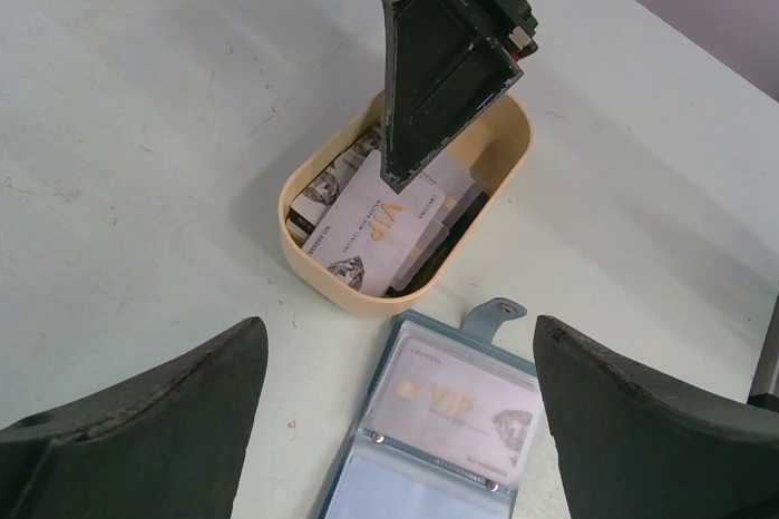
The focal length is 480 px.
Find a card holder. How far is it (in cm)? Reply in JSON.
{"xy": [432, 461], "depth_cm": 26.4}
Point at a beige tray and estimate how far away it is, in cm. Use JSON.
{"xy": [489, 147], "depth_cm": 35.7}
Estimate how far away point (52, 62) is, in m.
0.309
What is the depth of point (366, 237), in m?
0.288
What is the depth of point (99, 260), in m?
0.272
